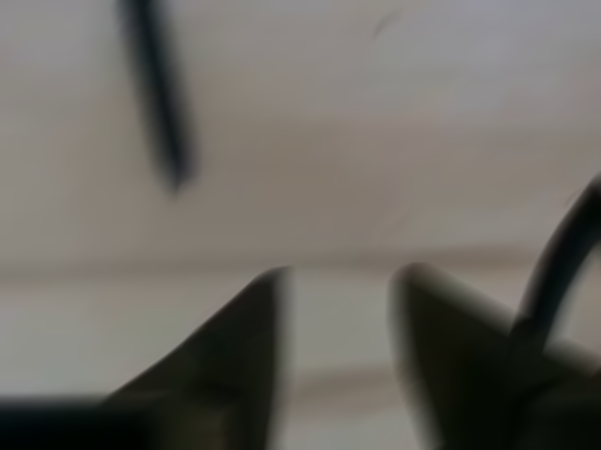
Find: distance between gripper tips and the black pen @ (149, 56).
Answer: About 0.092 metres
